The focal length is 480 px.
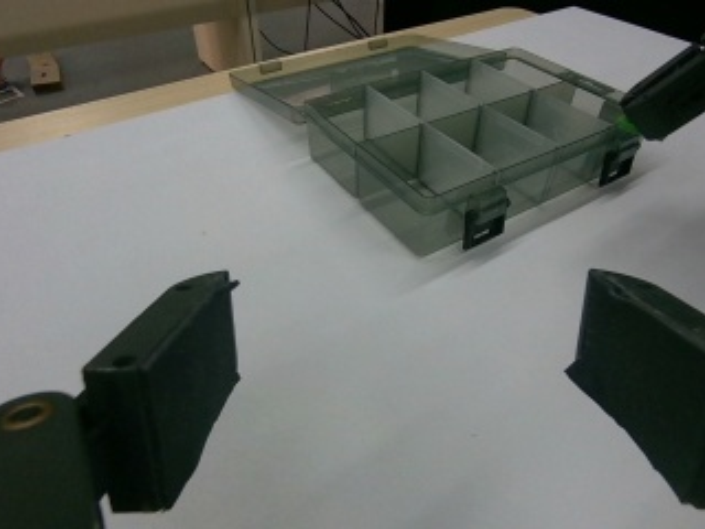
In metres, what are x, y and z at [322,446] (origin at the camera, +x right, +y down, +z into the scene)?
(-0.011, 0.070, 0.184)

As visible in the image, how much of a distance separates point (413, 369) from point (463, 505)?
0.193 ft

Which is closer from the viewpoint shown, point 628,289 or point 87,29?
point 628,289

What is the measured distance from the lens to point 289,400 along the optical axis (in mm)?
198

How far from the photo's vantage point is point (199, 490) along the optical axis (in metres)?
0.172

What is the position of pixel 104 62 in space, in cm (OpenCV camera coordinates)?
(-110.4, -90.0, 214.8)

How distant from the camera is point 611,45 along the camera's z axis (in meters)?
0.502

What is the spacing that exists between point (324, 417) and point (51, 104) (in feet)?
6.956

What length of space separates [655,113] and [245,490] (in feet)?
0.824

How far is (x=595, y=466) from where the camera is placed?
0.581ft

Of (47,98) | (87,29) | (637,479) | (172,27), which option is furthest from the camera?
(47,98)

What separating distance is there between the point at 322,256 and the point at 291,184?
72mm

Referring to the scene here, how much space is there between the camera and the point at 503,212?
25.2 cm

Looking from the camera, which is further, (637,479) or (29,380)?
(29,380)

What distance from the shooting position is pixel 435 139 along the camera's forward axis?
0.912ft

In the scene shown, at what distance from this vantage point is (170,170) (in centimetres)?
32.0

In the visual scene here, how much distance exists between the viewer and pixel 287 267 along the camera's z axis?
254 mm
